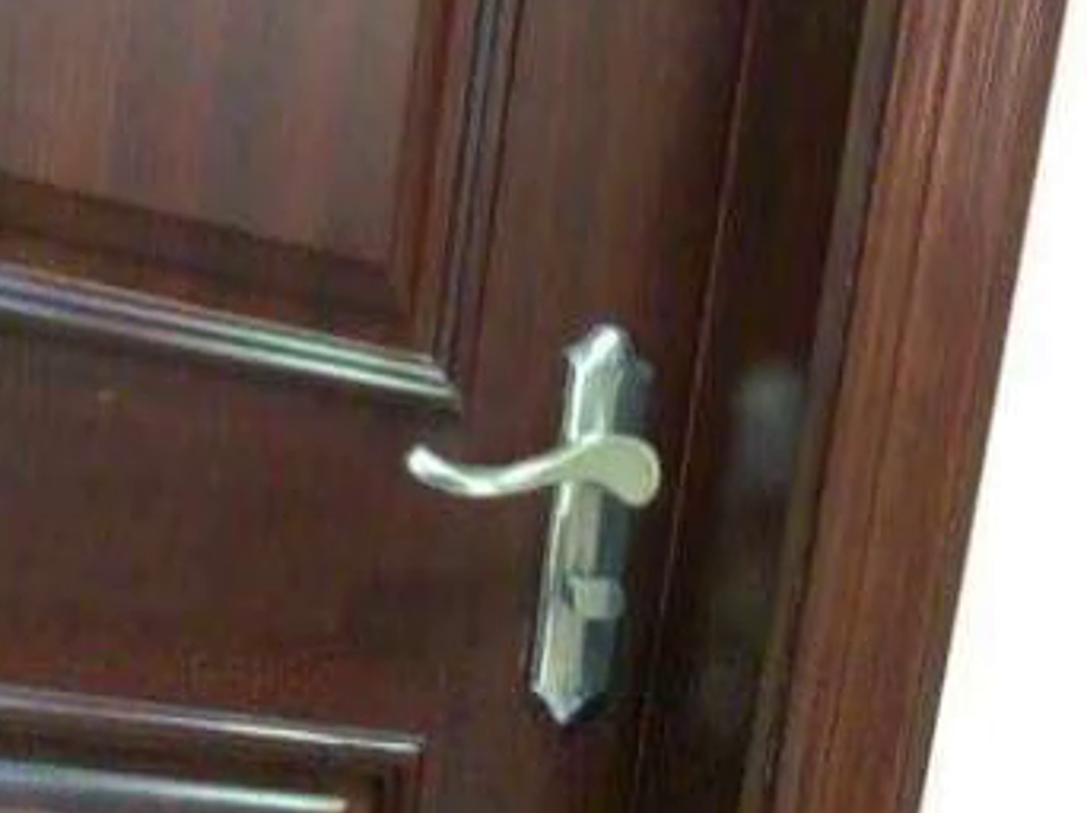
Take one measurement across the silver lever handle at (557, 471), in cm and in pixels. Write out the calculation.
Physical size ≈ 11.6 cm
Edge pixels: (411, 471), (659, 471)
Size in pixels = 659 - 411 = 248 px
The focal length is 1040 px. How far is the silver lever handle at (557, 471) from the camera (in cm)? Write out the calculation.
Distance from the camera = focal length * physical size / size in pixels = 1040 * 11.6 / 248 = 48.6 cm
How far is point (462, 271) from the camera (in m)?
0.487
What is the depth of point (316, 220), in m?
0.468
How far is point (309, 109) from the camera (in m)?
0.461
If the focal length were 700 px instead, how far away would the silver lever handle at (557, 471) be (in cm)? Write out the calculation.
Distance from the camera = focal length * physical size / size in pixels = 700 * 11.6 / 248 = 32.7 cm
